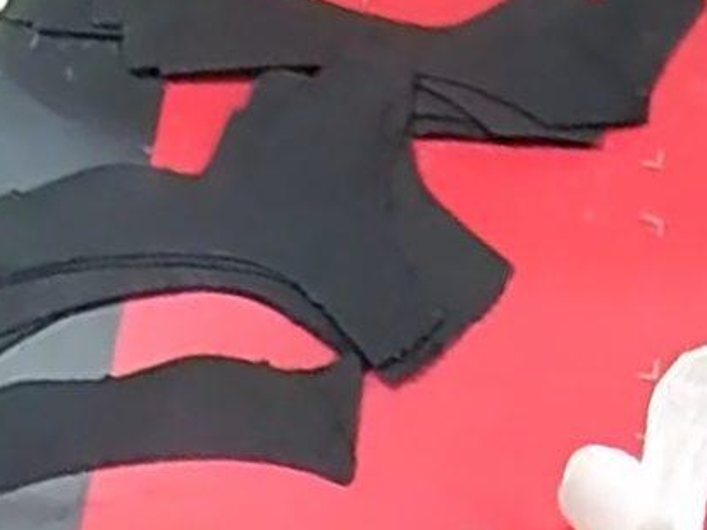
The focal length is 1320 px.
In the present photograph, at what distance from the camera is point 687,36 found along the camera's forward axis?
17.53 inches

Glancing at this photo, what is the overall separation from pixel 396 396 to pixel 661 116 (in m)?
0.132

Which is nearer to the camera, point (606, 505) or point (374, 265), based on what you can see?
point (606, 505)

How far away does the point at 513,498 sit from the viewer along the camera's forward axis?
14.75 inches

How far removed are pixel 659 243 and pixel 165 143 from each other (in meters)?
0.156

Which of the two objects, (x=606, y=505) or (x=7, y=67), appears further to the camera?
(x=7, y=67)

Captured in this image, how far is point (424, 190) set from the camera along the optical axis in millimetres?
409

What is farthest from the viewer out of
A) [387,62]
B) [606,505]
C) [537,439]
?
[387,62]

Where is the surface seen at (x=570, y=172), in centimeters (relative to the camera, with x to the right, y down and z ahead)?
(6.8, -2.9, 42.0)

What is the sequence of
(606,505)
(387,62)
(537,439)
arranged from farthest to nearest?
1. (387,62)
2. (537,439)
3. (606,505)

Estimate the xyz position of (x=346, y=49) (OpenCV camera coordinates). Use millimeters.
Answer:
(-2, -69, 425)

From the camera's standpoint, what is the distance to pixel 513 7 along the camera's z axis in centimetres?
44.1

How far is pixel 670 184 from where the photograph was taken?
0.423 m

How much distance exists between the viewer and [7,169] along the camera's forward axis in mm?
399

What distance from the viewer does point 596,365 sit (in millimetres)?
395

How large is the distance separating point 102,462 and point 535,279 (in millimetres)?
140

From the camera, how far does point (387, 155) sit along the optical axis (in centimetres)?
41.1

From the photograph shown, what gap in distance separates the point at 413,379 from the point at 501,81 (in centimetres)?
10.5

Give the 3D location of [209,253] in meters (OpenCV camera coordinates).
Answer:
(-0.043, -0.003, 0.392)

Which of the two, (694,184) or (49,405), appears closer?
(49,405)

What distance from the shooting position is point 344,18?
429 mm

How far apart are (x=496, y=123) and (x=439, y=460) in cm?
11.2

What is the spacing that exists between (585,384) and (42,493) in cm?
16.0
